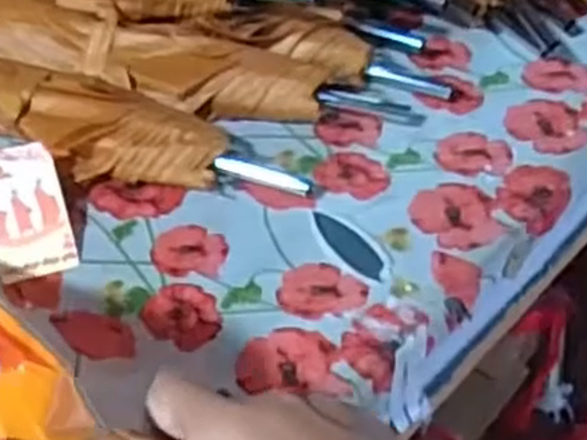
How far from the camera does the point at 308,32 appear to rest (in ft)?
1.802

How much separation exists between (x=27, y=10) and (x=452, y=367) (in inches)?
13.03

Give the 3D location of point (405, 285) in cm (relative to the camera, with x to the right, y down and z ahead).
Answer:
(5.5, 3.3, 45.3)

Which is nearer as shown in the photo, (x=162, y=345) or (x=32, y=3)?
(x=162, y=345)

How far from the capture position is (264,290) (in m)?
0.450

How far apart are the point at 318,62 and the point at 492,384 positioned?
18.02 inches

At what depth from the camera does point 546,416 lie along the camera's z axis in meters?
1.009

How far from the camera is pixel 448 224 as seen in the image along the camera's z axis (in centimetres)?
48.1

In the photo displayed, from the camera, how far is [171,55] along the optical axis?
20.82 inches

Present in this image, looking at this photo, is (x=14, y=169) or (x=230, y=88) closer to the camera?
(x=14, y=169)

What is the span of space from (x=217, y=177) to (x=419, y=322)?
142mm

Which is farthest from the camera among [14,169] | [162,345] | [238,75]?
[238,75]

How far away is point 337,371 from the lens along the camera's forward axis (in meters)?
0.416

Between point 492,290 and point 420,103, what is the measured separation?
128 millimetres

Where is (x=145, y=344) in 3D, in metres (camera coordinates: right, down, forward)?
(-0.071, 0.059, 0.426)

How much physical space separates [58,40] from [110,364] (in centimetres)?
22.4

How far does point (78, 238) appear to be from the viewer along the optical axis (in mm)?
472

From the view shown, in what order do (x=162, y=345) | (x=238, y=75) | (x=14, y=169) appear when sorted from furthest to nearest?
(x=238, y=75), (x=14, y=169), (x=162, y=345)

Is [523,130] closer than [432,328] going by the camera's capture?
No

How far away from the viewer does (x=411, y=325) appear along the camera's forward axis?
0.435 metres

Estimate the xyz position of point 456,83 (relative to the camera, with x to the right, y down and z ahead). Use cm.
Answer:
(10.0, -8.4, 56.7)

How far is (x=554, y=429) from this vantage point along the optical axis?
1.017 metres

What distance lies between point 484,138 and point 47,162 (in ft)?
0.813
